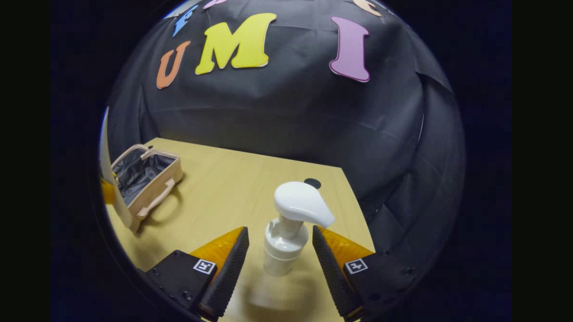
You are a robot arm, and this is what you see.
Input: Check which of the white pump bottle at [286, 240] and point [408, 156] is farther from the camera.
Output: point [408, 156]
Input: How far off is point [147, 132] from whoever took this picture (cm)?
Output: 60.4 centimeters
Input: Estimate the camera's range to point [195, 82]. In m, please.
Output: 0.530 meters
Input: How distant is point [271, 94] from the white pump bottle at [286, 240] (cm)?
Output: 55.4 centimeters
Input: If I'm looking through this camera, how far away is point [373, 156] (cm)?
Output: 62.4 centimeters
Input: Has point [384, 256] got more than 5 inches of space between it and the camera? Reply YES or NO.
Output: NO
